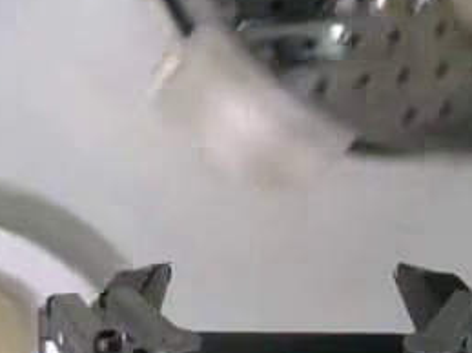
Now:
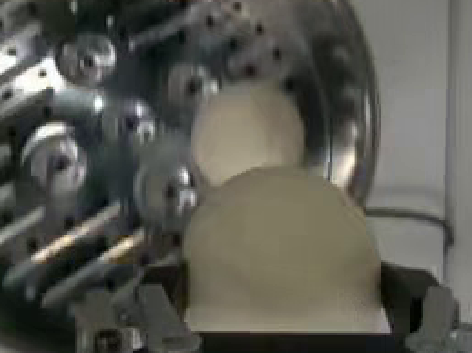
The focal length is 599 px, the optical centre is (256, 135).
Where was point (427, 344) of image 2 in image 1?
on the gripper
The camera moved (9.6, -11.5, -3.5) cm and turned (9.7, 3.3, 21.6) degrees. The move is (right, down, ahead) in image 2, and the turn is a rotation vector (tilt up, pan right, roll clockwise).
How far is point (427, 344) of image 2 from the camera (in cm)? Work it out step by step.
In image 1: it moves with the camera, so can't triangulate
Depth ≈ 15.5 cm
